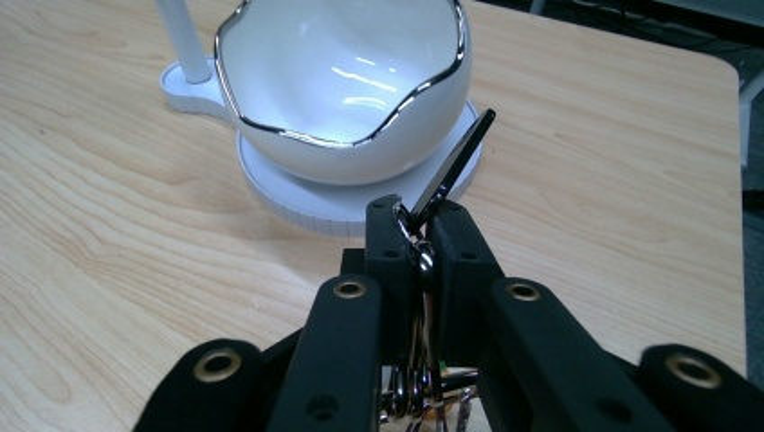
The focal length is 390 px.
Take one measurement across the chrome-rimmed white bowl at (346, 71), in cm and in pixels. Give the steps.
Real span ≈ 12.2 cm
Edge pixels: (222, 92), (465, 92)
Apparent span = 465 - 222 = 243 px
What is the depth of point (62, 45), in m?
0.36
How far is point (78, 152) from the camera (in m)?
0.28
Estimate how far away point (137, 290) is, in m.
0.21
